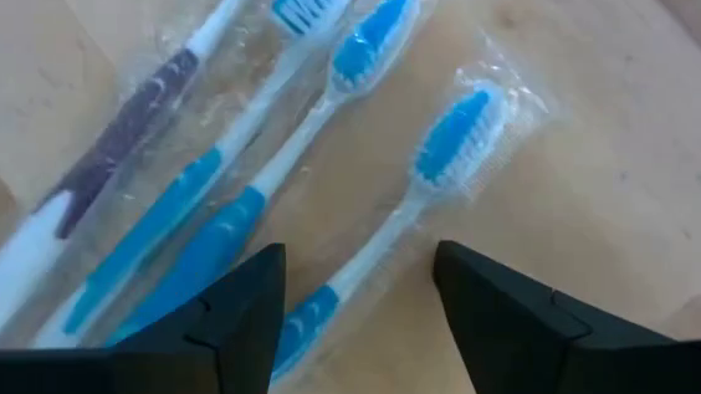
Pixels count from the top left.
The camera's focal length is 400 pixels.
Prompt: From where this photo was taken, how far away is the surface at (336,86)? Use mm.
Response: 108 mm.

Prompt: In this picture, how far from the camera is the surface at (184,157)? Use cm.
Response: 11.0 cm.

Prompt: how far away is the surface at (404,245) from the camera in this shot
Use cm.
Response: 11.1 cm.

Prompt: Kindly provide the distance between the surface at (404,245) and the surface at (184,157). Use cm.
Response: 6.5 cm.

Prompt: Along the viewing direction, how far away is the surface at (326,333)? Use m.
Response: 0.110 m.

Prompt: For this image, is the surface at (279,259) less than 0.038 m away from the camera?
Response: No.

